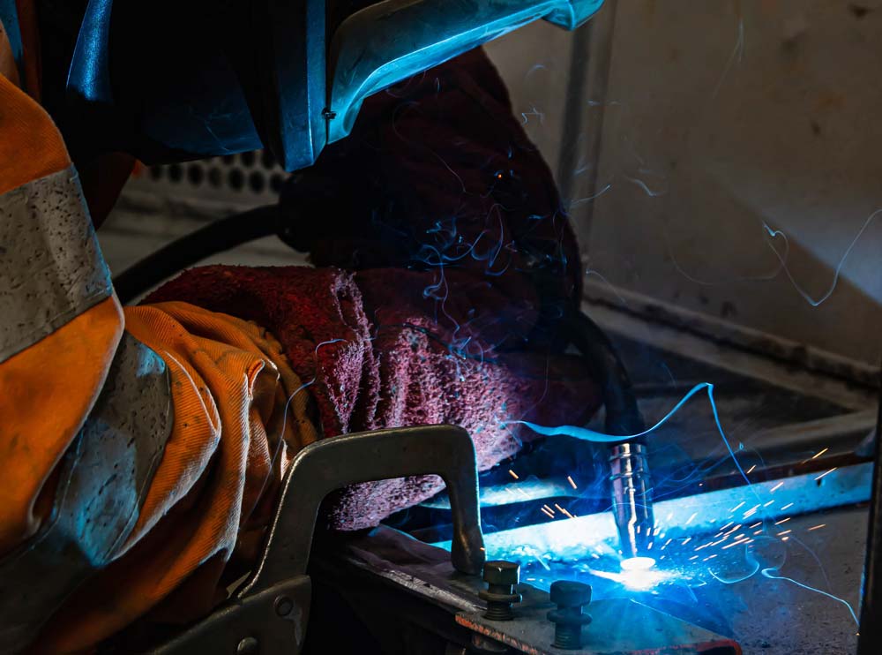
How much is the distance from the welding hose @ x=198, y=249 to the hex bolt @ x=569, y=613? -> Around 22.7 in.
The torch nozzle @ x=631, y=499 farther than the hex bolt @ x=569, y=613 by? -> Around 6.4 in.
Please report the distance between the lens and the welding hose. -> Around 42.3 in.
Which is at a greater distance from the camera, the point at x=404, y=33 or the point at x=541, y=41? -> The point at x=541, y=41.
